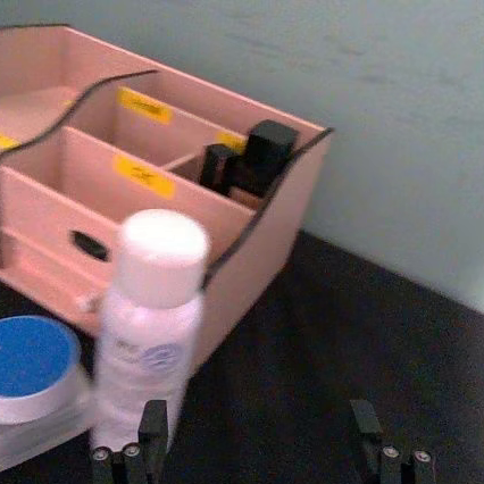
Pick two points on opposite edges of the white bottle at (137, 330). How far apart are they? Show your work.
Real size ≈ 4.3 cm
Endpoints: (100, 324), (197, 340)
Size in pixels = √((197 − 100)² + (340 − 324)²) = 98 px
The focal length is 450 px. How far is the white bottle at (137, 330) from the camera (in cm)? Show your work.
Distance from the camera = focal length × real size / size in pixels = 450 × 4.3 / 98 = 19.7 cm
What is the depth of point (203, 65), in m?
0.473
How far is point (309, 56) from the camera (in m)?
0.423
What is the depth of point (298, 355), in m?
0.344
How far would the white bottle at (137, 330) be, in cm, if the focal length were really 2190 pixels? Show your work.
Distance from the camera = focal length × real size / size in pixels = 2190 × 4.3 / 98 = 96.1 cm
